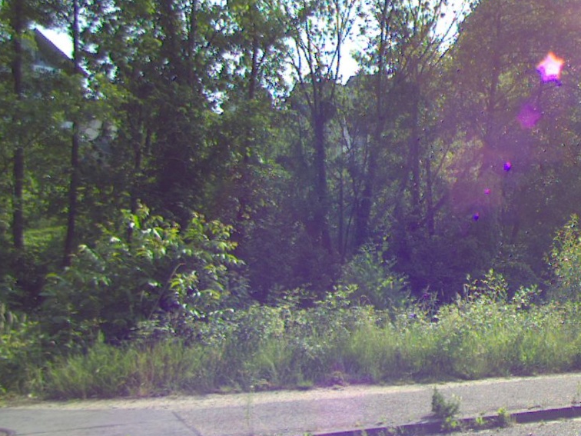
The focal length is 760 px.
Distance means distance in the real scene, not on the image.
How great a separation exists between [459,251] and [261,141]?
21.0ft

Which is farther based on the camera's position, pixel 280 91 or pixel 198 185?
pixel 280 91

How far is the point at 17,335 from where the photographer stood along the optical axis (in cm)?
911

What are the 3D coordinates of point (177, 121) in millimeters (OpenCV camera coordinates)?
(-2527, -2118, 18562)

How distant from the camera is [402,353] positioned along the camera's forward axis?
8.82m

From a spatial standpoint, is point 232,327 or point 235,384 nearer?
point 235,384

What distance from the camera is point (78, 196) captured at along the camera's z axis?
22.3 m

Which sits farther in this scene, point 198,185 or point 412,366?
point 198,185

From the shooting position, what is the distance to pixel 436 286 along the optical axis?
1933 cm

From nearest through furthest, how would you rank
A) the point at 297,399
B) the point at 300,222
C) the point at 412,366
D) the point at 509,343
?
the point at 297,399 < the point at 412,366 < the point at 509,343 < the point at 300,222

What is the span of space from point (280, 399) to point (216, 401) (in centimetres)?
61

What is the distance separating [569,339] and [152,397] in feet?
17.7

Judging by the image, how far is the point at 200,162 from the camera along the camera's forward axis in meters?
19.7

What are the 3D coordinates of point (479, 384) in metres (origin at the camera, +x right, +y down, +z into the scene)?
(2.06, 1.75, 8.01)

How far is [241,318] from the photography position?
9682mm

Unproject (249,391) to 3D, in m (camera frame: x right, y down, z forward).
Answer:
(-0.40, 1.69, 7.79)

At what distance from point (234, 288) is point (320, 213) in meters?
11.6

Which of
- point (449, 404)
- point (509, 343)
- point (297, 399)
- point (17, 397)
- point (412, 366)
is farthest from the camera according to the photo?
point (509, 343)

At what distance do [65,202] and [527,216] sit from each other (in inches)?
518

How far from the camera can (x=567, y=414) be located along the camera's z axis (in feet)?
22.2

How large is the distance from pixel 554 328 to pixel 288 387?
4066 mm

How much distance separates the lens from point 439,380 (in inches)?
328

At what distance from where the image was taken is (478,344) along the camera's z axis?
30.9ft
